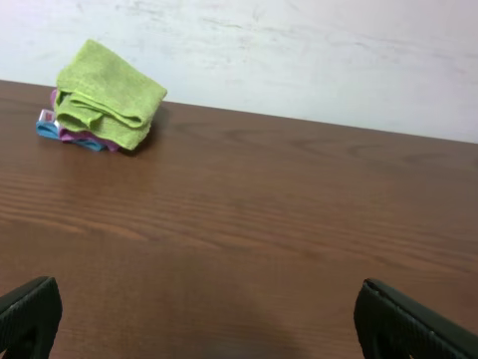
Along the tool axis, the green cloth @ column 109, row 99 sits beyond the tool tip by 33.7 centimetres.
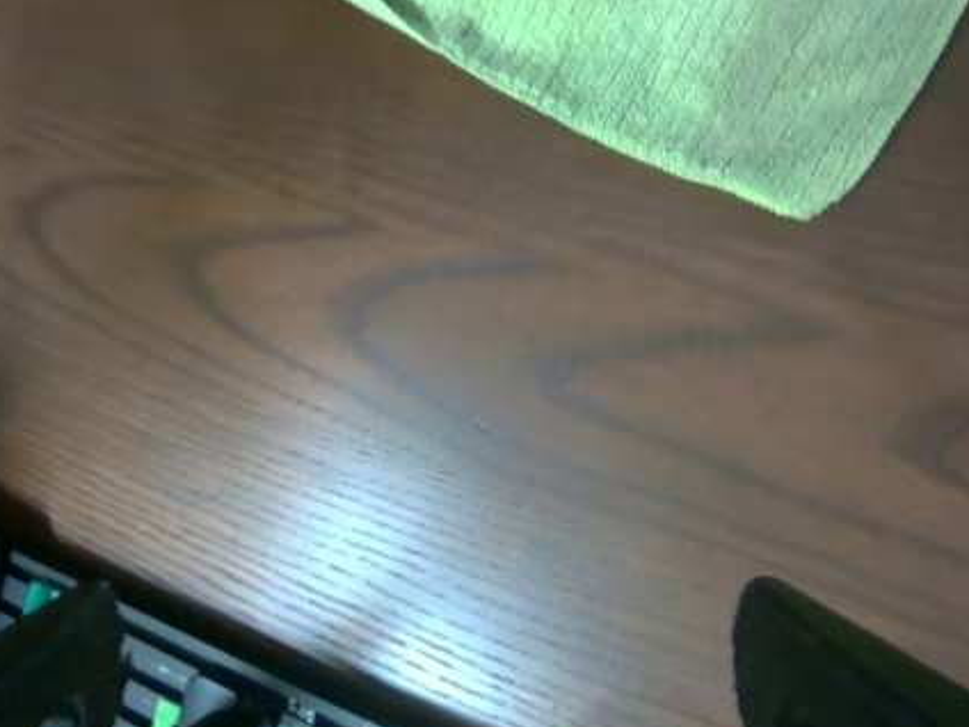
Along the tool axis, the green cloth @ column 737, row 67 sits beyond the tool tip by 24.7 centimetres.
